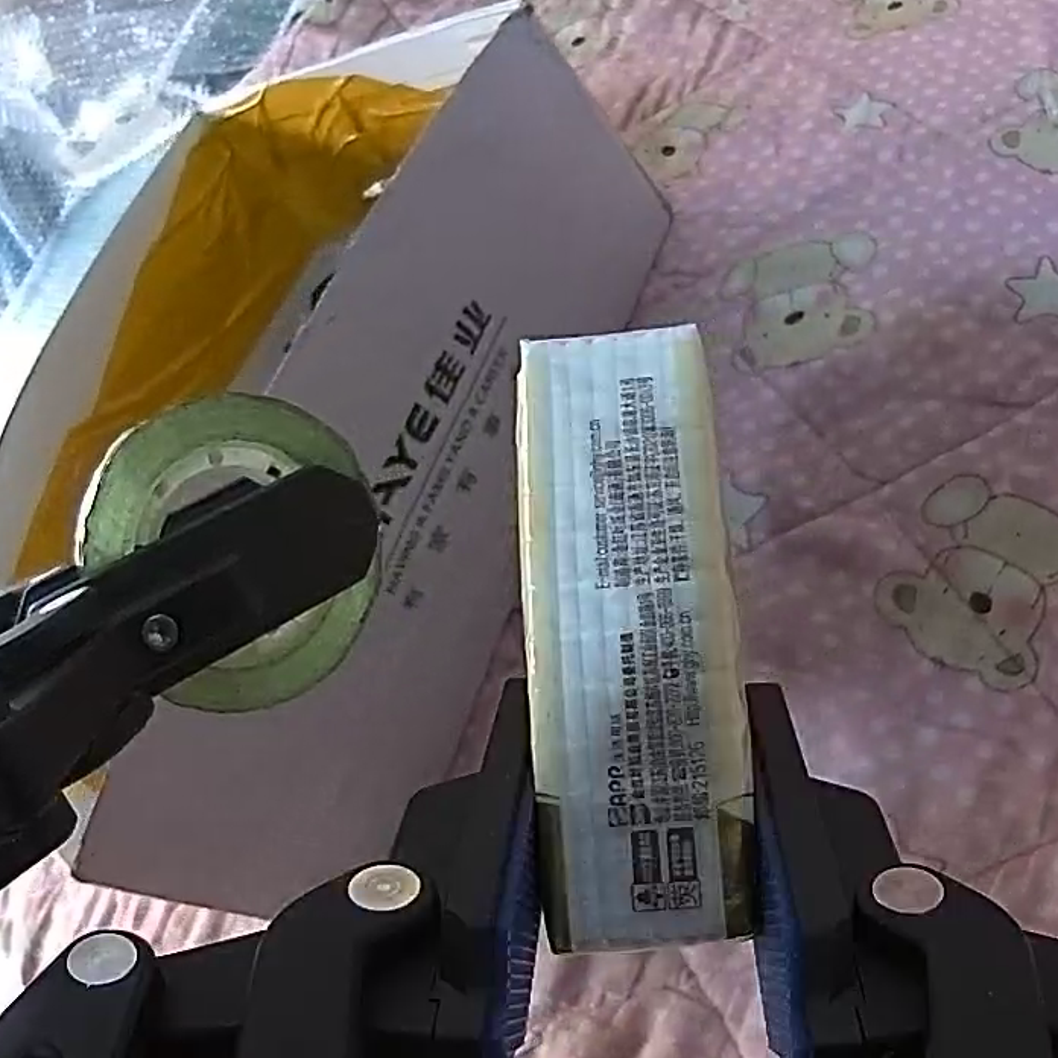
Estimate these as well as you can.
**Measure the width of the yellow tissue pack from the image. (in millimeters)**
23

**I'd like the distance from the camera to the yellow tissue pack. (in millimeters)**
103

